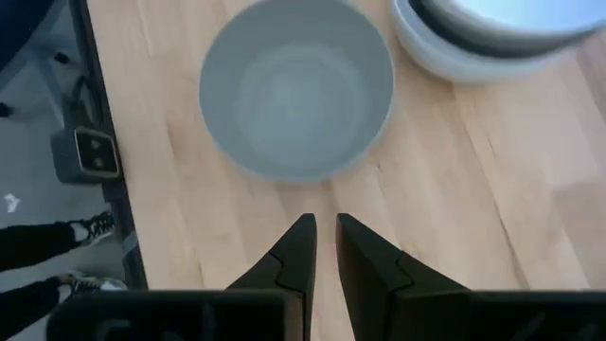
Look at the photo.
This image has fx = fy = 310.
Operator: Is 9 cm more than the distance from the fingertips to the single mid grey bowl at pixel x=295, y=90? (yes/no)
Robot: no
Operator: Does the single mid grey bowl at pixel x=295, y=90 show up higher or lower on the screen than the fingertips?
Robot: higher
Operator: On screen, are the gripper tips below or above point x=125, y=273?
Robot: above
